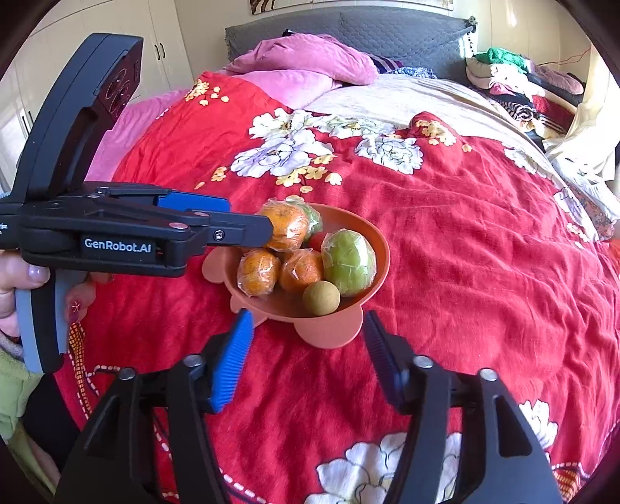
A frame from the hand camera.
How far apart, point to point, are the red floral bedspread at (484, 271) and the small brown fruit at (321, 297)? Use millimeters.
Roughly 145 mm.
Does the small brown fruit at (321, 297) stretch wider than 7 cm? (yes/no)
No.
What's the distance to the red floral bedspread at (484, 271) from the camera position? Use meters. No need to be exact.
Roughly 0.16 m.
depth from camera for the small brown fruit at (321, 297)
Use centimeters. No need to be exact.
Roughly 16 cm.
